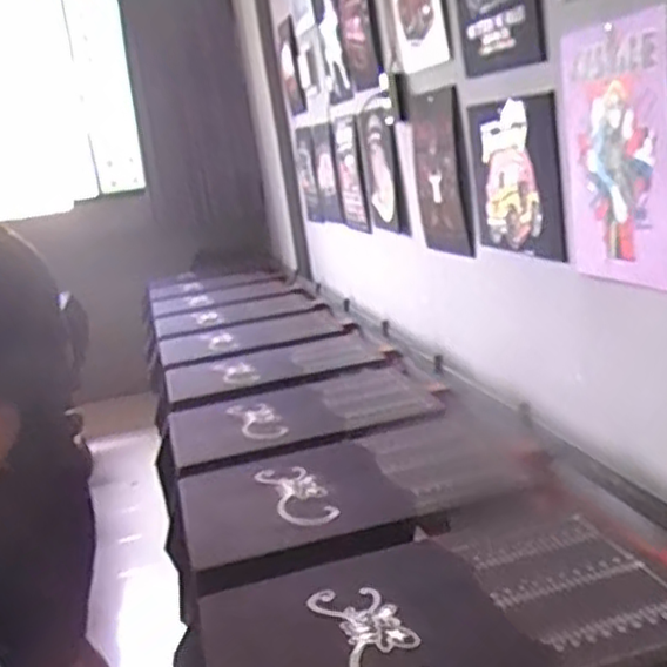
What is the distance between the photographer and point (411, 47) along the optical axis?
1.91 metres

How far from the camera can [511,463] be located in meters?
1.47

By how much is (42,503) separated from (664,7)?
1.23m

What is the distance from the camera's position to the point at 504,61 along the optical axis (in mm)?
1544

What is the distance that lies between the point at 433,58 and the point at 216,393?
0.97 m

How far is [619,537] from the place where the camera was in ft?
3.99

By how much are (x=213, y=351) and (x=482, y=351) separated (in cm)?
87.8

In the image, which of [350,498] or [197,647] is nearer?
[197,647]

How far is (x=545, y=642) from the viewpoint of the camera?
95.3 centimetres

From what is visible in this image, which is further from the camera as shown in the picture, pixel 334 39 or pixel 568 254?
pixel 334 39

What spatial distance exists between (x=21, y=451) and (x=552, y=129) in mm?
1056

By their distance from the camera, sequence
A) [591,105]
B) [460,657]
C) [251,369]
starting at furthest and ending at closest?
[251,369] → [591,105] → [460,657]

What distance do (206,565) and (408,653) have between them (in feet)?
1.36

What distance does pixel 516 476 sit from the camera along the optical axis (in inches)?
55.76

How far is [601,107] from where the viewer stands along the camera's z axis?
1253 millimetres

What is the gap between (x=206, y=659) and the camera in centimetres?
121.3

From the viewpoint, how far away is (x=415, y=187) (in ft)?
6.91

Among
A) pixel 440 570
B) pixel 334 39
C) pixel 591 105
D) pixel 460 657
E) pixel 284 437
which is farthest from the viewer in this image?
pixel 334 39

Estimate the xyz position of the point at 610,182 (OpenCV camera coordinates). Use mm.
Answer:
(432, -236, 1274)

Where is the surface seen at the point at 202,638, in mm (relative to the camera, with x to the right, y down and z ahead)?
(-192, 446, 1213)

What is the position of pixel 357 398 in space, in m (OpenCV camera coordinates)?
(0.057, 0.155, 1.958)

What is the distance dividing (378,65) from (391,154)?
0.26 metres

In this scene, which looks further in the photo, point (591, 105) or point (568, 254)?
point (568, 254)
